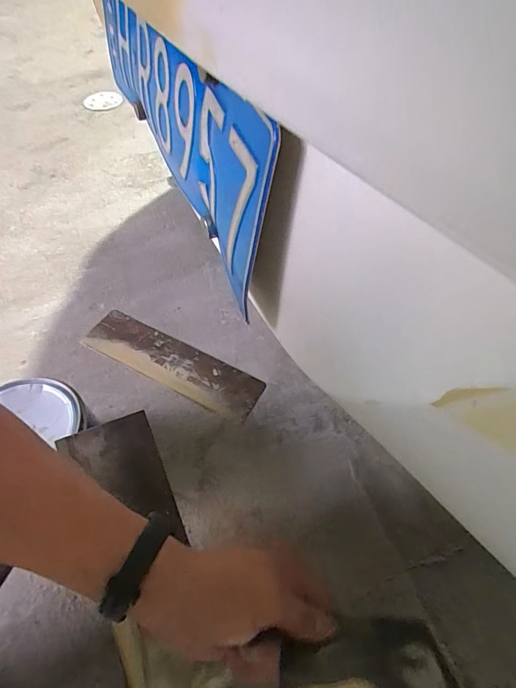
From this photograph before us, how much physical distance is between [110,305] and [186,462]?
1.160ft

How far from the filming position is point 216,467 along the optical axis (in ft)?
1.963

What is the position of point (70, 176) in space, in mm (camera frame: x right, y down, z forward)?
(-474, -426, 1025)

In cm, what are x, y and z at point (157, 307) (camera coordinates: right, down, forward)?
(-19.3, -7.0, 77.7)

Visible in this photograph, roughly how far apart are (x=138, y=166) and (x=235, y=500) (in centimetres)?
90.1

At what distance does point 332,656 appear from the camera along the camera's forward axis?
0.877 feet

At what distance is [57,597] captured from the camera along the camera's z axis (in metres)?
0.517

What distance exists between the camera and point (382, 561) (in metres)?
0.523

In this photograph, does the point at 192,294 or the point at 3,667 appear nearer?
the point at 3,667

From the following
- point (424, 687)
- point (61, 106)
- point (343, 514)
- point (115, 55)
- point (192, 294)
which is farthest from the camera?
point (61, 106)

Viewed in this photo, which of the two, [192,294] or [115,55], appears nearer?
[115,55]

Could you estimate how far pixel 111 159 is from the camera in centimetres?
105.8

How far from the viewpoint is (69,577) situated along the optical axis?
0.874 ft

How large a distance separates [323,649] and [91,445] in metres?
0.317

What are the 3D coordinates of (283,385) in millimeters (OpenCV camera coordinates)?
(46, 71, 683)

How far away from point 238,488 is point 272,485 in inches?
1.99

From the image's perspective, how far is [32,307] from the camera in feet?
2.530

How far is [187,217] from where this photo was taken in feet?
3.033

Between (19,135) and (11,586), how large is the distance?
1093mm

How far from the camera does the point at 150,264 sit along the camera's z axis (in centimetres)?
85.0

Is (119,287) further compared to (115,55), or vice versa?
(119,287)

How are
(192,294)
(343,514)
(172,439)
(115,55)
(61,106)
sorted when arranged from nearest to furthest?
(115,55) → (343,514) → (172,439) → (192,294) → (61,106)

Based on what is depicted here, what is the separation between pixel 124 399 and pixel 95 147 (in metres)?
0.782
